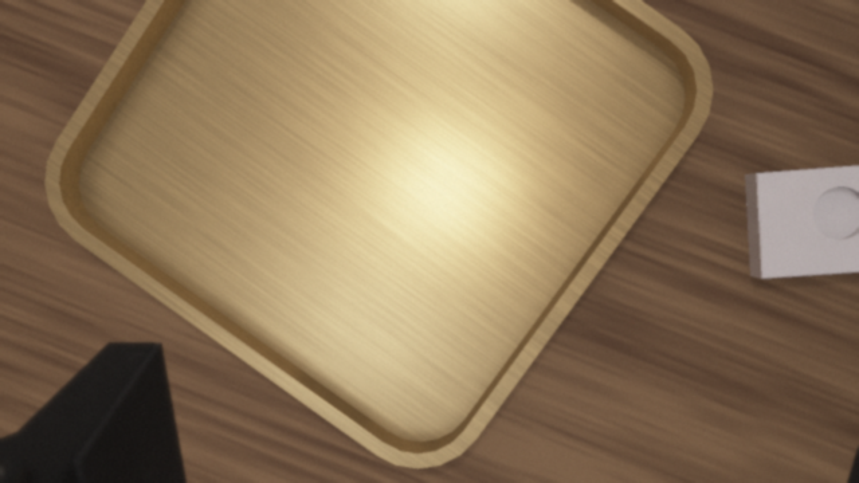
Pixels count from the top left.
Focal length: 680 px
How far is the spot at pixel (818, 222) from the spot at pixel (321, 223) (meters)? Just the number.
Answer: 0.219
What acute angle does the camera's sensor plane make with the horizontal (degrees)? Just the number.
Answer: 5
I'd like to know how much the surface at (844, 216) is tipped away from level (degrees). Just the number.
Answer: 0
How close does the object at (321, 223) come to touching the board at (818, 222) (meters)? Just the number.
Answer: 0.031
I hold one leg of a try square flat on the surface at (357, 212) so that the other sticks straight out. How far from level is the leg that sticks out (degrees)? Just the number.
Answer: 90
